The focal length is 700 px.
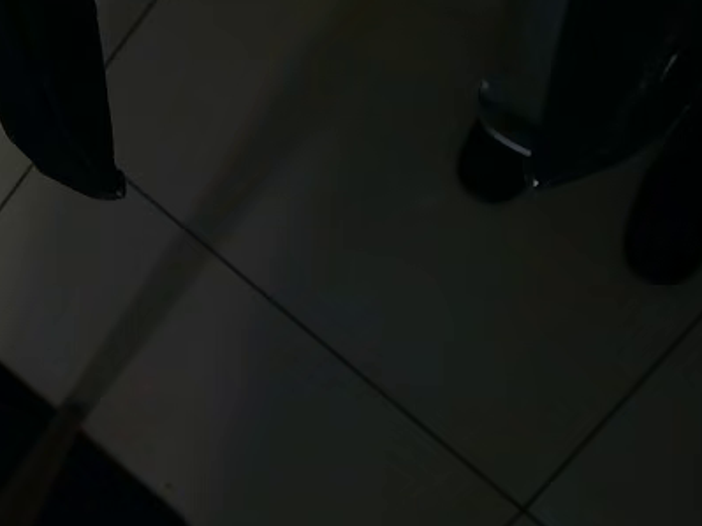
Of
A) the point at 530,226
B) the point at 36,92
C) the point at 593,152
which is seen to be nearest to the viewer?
the point at 36,92

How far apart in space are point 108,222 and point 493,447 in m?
0.43

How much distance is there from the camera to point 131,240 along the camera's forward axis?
67.2 cm

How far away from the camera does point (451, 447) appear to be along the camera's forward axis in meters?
0.68

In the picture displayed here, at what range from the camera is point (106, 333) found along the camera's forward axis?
2.221 ft

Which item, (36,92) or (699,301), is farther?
(699,301)

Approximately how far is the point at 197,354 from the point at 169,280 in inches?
3.09

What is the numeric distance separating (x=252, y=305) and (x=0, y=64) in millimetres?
608

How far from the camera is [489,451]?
0.68 metres

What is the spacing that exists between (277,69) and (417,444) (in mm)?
384

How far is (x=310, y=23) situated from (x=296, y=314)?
27.7 cm

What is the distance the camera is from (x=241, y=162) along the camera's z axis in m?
0.67

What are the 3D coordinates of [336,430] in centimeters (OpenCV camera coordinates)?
(-1.4, 16.3, 67.9)

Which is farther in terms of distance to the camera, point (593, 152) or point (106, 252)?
point (106, 252)

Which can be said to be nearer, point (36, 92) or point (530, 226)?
point (36, 92)

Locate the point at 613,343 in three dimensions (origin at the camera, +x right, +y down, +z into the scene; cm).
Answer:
(23.9, 7.5, 66.9)

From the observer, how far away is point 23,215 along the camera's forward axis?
674 millimetres

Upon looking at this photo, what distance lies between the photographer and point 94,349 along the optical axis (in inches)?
26.70

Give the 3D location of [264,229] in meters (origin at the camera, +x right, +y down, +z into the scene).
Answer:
(-0.084, -0.032, 0.670)

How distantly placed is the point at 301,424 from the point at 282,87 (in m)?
0.33

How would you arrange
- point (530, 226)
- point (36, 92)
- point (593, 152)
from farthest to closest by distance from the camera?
point (530, 226) > point (593, 152) > point (36, 92)

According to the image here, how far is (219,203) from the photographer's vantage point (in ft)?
2.19

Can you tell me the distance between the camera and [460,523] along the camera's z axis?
68.2 cm
